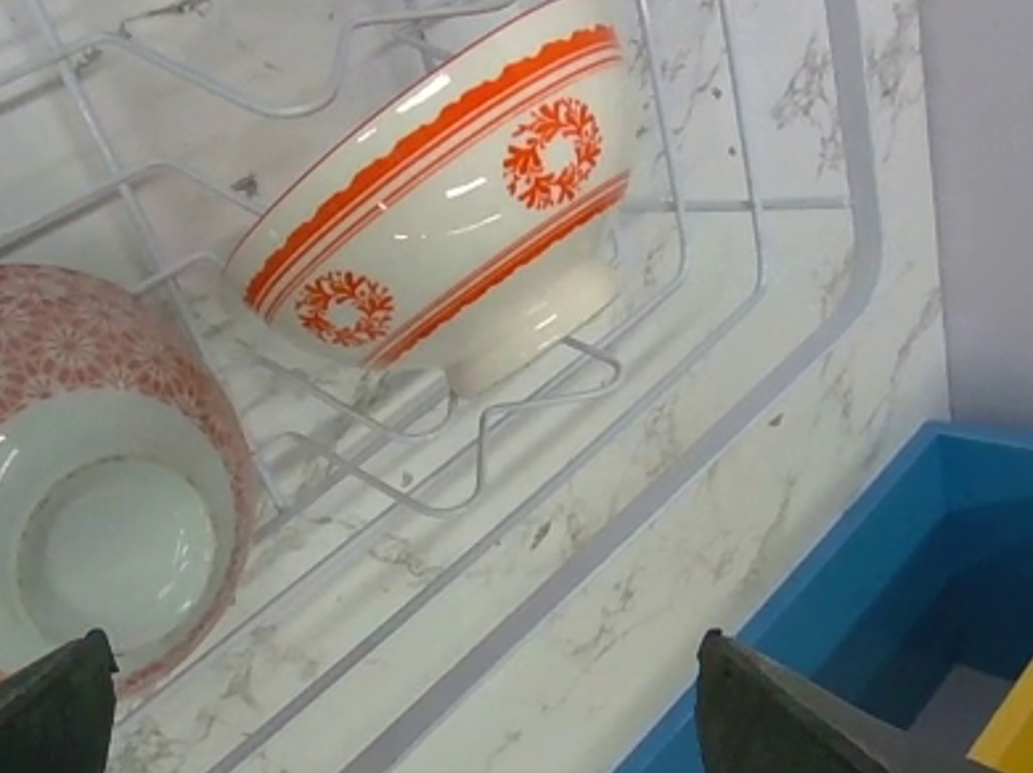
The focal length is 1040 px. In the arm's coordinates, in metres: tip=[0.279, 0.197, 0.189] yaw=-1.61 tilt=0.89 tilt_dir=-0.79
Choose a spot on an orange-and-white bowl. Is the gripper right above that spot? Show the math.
Orange-and-white bowl: pixel (438, 242)
Where the gripper would land: (112, 530)
Offset right in the picture ~ 0.060 m
Offset up in the picture ~ 0.058 m
Picture right, in the arm's axes = (cos(yaw), sin(yaw)) = (cos(-1.61), sin(-1.61)) = (-0.039, -0.999)
Picture up, in the arm's axes = (-sin(yaw), cos(yaw)) = (0.999, -0.039)
Move = offset right * picture right + offset up * picture up = 0.060 * (-0.039, -0.999) + 0.058 * (0.999, -0.039) = (0.056, -0.062) m
Goal = tip + move = (0.279, 0.197) + (0.056, -0.062) = (0.335, 0.135) m
Length of the move = sqrt(0.056**2 + (-0.062)**2) = 0.084 m
Lined up (within 0.02 m)? 0.084 >= 0.02, so no
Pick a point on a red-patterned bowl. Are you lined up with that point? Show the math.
Red-patterned bowl: pixel (14, 467)
Where the gripper would land: (112, 530)
Offset right in the picture ~ -0.017 m
Offset up in the picture ~ 0.015 m
Picture right, in the arm's axes = (cos(yaw), sin(yaw)) = (cos(-1.61), sin(-1.61)) = (-0.039, -0.999)
Picture up, in the arm's axes = (-sin(yaw), cos(yaw)) = (0.999, -0.039)
Move = offset right * picture right + offset up * picture up = -0.017 * (-0.039, -0.999) + 0.015 * (0.999, -0.039) = (0.016, 0.016) m
Goal = tip + move = (0.279, 0.197) + (0.016, 0.016) = (0.295, 0.213) m
Length of the move = sqrt(0.016**2 + 0.016**2) = 0.023 m
Lined up (within 0.02 m)? 0.023 >= 0.02, so no
